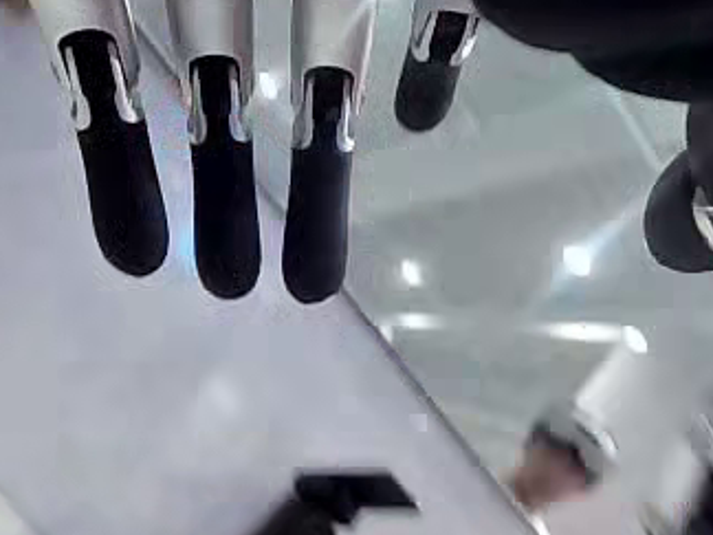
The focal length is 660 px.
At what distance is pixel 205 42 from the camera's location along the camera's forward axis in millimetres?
123

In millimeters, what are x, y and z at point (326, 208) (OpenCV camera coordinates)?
(-6, -12, 135)

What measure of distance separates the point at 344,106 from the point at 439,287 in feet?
1.547

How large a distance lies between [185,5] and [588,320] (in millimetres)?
592

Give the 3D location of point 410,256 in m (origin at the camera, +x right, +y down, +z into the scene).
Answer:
(0.048, -0.010, 0.583)

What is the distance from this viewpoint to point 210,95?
0.127 m

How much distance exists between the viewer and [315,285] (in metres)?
0.142

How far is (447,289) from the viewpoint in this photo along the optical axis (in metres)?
0.592

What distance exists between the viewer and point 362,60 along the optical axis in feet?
0.405

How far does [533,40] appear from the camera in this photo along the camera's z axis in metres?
0.069

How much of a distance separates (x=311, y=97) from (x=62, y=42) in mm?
45

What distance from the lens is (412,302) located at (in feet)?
1.897

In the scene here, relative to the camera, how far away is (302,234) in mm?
137

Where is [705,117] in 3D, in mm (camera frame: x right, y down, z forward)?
(53, -23, 99)

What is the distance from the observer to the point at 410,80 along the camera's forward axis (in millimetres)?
165
